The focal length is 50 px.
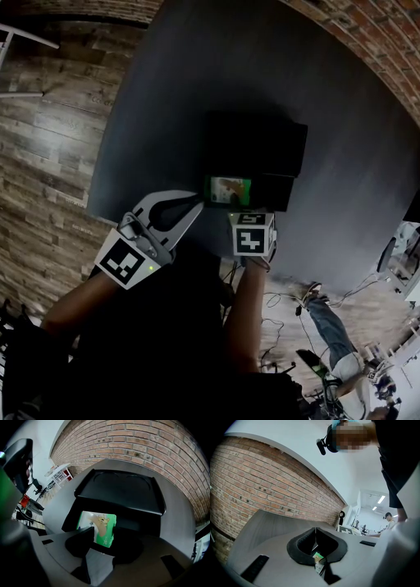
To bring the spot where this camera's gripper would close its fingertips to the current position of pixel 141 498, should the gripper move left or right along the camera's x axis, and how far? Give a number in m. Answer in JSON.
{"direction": "right", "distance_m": 0.100}

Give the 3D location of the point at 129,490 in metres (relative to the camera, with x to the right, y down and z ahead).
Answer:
(0.066, -0.032, 0.121)

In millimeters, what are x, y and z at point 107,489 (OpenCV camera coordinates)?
(10, -34, 130)

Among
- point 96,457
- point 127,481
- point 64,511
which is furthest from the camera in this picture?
point 96,457

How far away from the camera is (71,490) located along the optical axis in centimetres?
24.9

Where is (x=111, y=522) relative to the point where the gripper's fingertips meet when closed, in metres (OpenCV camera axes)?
(0.023, -0.009, -0.004)

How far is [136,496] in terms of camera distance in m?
0.110

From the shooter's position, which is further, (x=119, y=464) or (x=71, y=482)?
(x=119, y=464)

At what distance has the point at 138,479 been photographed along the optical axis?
13.6 centimetres

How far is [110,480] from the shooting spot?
0.146 m

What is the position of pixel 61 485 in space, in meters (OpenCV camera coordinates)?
(-1.735, -0.708, 1.582)

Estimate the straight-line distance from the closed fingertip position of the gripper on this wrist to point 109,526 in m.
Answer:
0.019

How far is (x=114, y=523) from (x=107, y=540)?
4.0 cm

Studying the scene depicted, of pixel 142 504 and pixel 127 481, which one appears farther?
pixel 127 481

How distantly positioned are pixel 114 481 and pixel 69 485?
0.291 meters

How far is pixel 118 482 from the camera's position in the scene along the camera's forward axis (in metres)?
0.137

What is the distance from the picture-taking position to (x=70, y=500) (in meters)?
0.214

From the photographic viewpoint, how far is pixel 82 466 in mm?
807

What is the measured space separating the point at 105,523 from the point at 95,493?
80mm

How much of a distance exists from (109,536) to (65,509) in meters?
0.214

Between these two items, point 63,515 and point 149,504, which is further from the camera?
point 63,515

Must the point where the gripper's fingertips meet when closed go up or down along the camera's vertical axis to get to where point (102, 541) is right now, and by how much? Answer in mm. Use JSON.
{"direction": "down", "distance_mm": 30}

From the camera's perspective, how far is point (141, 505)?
9.7cm

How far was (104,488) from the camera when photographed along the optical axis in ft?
0.438

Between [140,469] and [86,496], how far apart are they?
17.74 inches

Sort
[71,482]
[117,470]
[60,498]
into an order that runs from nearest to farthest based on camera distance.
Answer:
[117,470] → [60,498] → [71,482]

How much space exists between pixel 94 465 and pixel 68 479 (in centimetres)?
156.5
